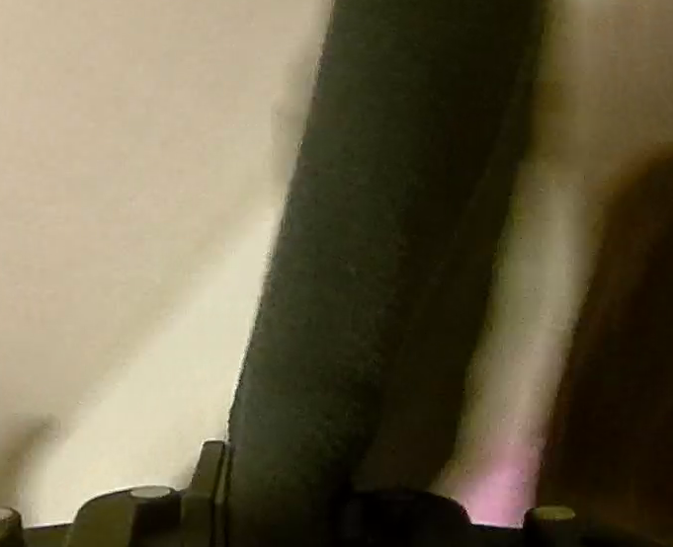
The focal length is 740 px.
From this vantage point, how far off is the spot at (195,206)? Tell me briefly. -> About 32.2 in from the camera.
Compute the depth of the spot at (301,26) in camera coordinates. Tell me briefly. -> The spot at (301,26) sits about 27.6 in away.
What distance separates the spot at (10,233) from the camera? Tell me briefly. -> Roughly 31.8 in.
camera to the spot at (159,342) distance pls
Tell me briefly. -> 29.0 in or so.
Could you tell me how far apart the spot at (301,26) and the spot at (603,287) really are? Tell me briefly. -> Approximately 17.6 in.
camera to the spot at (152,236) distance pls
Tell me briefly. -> Its depth is about 33.0 in.
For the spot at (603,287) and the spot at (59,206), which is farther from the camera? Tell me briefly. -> The spot at (59,206) lies farther out.
